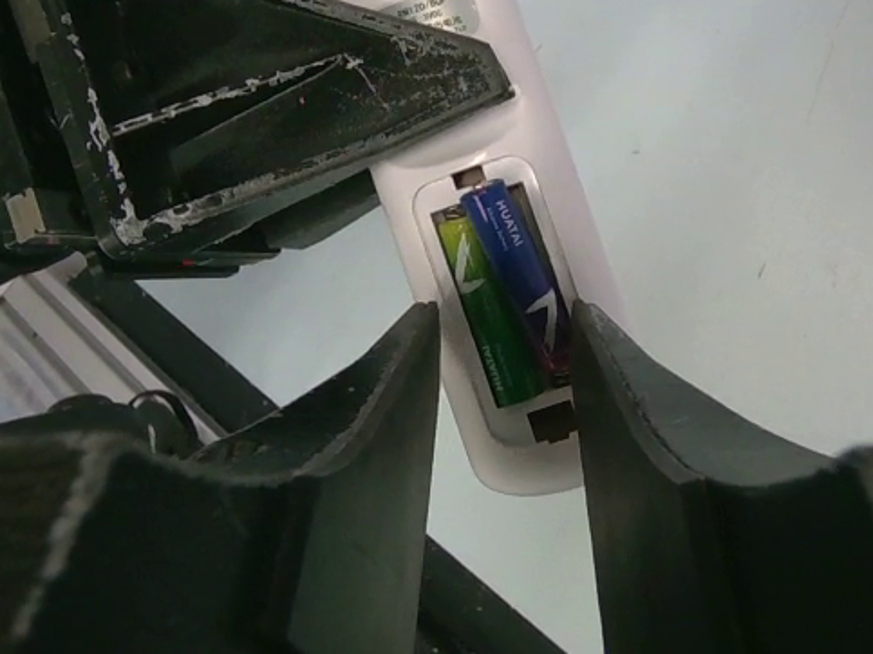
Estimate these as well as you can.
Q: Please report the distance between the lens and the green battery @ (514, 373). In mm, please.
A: roughly 155 millimetres
